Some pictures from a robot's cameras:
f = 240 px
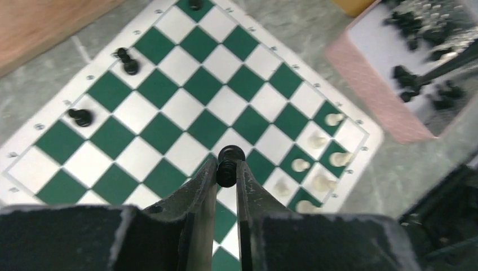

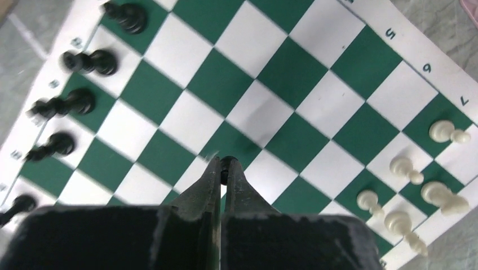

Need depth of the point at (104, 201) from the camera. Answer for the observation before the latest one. About 256mm
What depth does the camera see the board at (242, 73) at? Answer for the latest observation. About 174mm
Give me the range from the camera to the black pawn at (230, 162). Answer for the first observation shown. About 147mm
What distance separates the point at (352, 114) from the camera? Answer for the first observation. About 320mm
